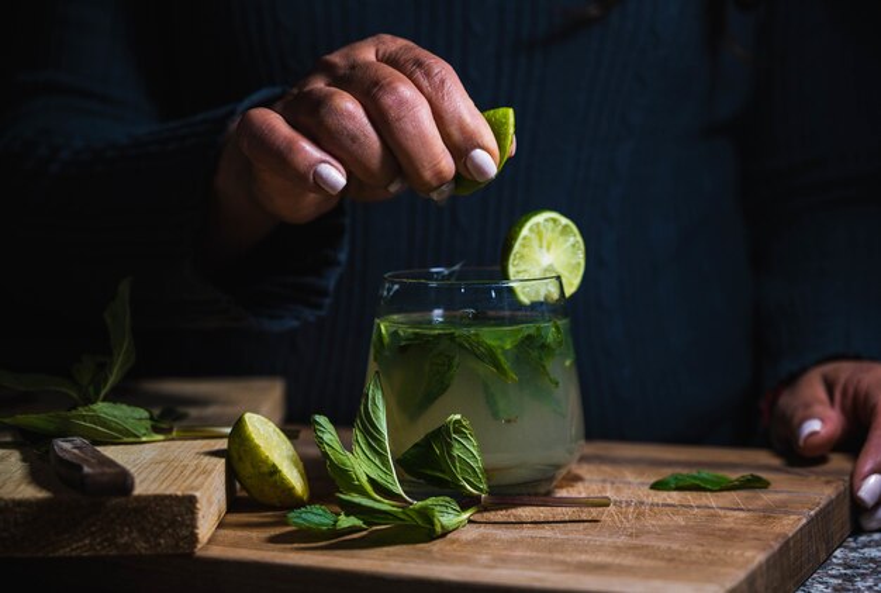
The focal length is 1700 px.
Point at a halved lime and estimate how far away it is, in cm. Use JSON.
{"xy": [266, 462], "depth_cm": 74.1}
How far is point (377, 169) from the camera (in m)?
0.753
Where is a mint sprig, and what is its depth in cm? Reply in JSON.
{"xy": [383, 475], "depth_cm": 73.2}
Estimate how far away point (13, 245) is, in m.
1.002
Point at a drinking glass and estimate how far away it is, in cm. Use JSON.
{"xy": [480, 369], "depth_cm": 73.9}
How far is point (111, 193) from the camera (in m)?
0.969
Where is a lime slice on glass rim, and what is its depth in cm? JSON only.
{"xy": [543, 255], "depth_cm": 77.9}
